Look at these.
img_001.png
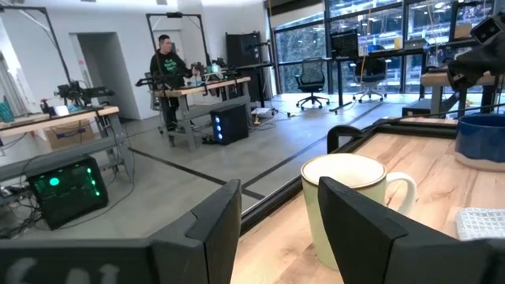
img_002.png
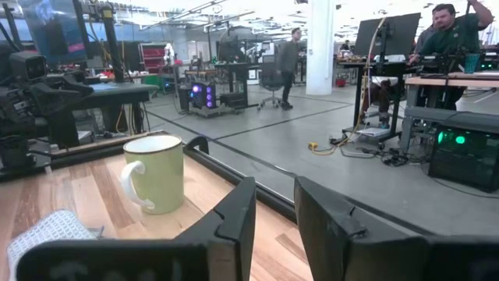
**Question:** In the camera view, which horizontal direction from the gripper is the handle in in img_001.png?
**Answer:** Right

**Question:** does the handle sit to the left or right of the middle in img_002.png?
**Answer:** Left

